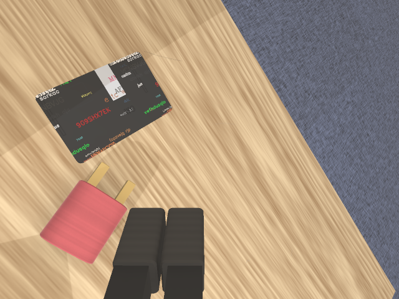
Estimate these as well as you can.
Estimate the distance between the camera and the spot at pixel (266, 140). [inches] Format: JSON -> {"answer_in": 11.6}
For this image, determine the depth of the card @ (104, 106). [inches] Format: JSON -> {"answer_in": 8.6}
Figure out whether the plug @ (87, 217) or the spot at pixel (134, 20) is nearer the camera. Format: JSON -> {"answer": "plug @ (87, 217)"}
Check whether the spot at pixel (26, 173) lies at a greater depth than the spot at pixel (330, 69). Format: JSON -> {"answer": false}
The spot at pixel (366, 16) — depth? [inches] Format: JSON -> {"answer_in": 80.4}
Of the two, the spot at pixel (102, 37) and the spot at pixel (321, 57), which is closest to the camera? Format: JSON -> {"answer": "spot at pixel (102, 37)"}
